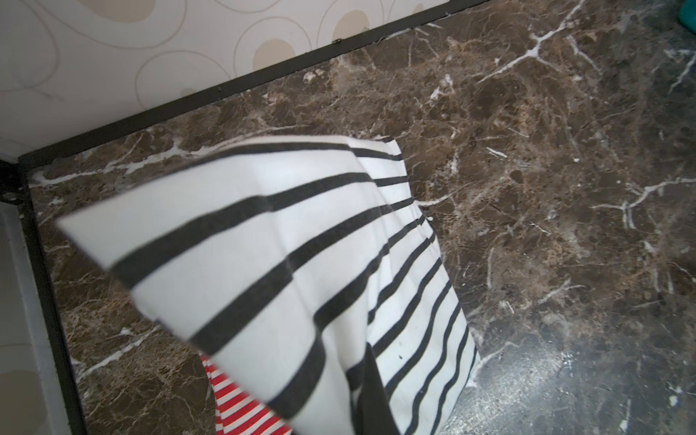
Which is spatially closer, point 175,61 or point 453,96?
point 175,61

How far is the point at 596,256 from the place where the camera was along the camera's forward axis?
0.908 feet

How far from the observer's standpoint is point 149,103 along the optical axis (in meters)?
0.285

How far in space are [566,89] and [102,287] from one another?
1.895 ft

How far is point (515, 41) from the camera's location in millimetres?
335

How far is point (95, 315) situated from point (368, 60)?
383 mm

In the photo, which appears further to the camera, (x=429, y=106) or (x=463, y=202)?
(x=429, y=106)

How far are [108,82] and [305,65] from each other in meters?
0.205

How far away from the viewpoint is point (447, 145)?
11.49 inches

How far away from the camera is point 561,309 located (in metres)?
0.260

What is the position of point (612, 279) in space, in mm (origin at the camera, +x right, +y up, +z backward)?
(299, -64, -272)

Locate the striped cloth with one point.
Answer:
[264,245]

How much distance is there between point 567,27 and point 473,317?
1.345 ft

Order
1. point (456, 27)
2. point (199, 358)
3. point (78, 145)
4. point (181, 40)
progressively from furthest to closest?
1. point (456, 27)
2. point (78, 145)
3. point (181, 40)
4. point (199, 358)

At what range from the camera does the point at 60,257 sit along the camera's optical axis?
0.231 metres

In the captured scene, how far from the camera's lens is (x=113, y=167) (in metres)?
0.253

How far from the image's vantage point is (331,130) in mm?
283

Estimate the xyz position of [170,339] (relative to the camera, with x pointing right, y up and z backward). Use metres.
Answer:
(-0.160, -0.104, -0.224)
